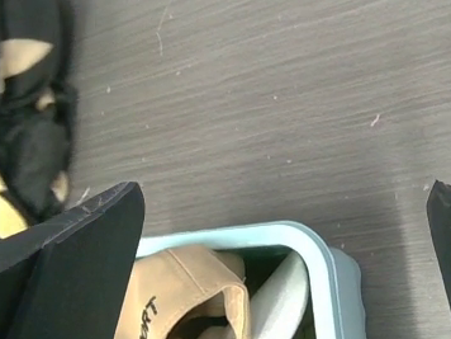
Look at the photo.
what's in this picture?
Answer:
A wrist camera view of a grey wood-grain surface with a pale blue bin holding a tan cap and other items, some black and tan fabric at the left, and dark gripper fingers at the edges.
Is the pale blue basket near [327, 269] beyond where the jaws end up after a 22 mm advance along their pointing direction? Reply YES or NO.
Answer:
YES
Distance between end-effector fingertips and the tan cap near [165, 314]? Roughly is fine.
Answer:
149 mm
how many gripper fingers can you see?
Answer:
Two gripper fingers are visible.
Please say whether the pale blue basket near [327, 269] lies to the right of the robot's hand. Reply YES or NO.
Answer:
YES
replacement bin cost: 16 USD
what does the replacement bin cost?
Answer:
The replacement bin costs 16 USD.
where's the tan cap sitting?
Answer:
It's in the pale blue bin.
